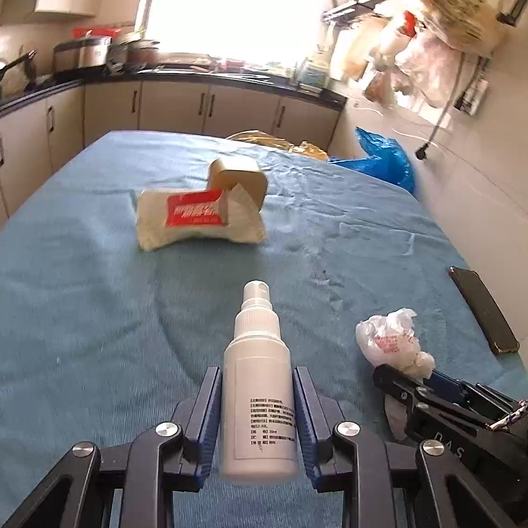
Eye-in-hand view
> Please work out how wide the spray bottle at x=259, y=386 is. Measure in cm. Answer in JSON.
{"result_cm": 2.7}
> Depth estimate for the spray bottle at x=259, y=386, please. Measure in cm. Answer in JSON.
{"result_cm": 10.0}
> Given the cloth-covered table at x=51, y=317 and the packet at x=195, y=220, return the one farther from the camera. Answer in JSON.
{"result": "packet"}
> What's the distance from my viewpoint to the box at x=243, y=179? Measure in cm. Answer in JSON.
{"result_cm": 27.7}
